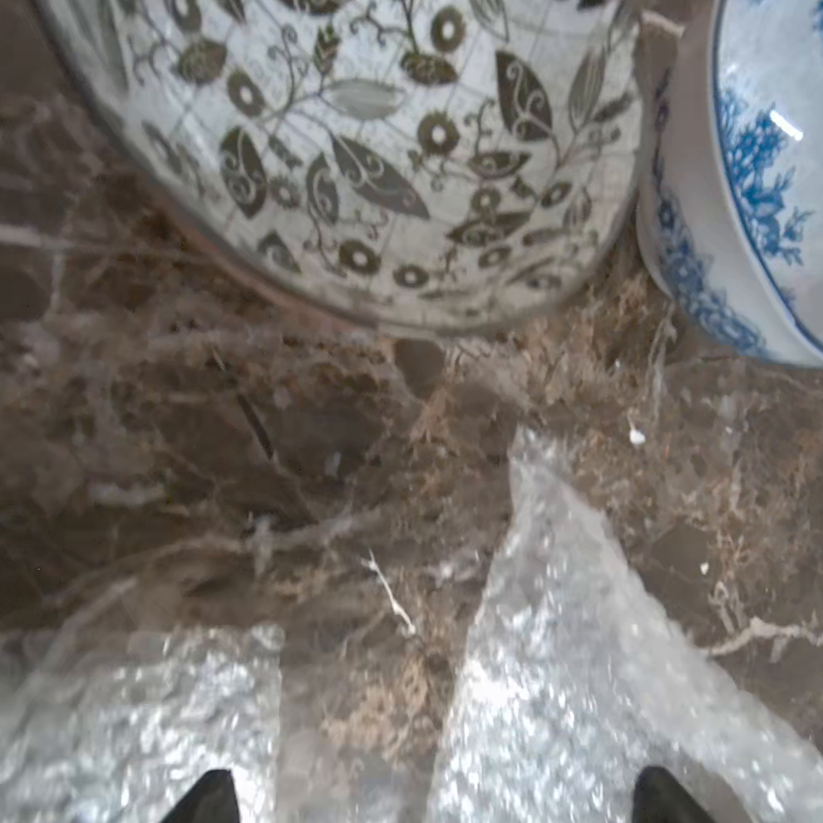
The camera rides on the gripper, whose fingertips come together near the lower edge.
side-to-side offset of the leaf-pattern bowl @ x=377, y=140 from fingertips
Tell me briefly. That's 0.5 inches left.
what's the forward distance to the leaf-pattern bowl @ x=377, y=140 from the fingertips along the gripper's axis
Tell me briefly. About 4.1 inches.
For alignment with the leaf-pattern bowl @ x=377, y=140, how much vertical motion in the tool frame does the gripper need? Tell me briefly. About 3.8 inches up.
